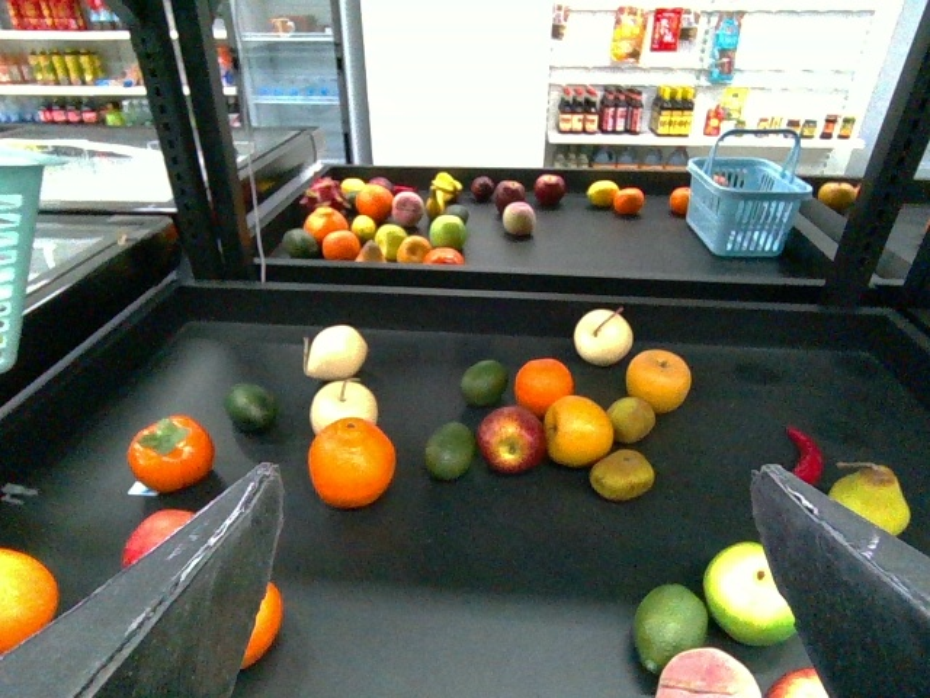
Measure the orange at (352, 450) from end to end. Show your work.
Actual span ~ 9.7 cm
Edge pixels: (352, 418), (352, 506)
Apparent span = 506 - 418 = 88 px
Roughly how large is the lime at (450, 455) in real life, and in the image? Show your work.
Actual span ~ 7.2 cm
Edge pixels: (450, 422), (450, 479)
Apparent span = 479 - 422 = 57 px
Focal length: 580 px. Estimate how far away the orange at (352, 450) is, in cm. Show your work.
Depth = focal length * actual span / apparent span = 580 * 9.7 / 88 = 63.9 cm
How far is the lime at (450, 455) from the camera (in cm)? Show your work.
Depth = focal length * actual span / apparent span = 580 * 7.2 / 57 = 73.3 cm
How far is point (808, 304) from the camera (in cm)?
102.7
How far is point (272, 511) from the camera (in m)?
0.096
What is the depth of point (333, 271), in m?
1.197
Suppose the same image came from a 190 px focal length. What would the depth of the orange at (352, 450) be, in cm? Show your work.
Depth = focal length * actual span / apparent span = 190 * 9.7 / 88 = 20.9 cm
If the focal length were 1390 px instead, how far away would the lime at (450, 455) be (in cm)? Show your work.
Depth = focal length * actual span / apparent span = 1390 * 7.2 / 57 = 175.6 cm
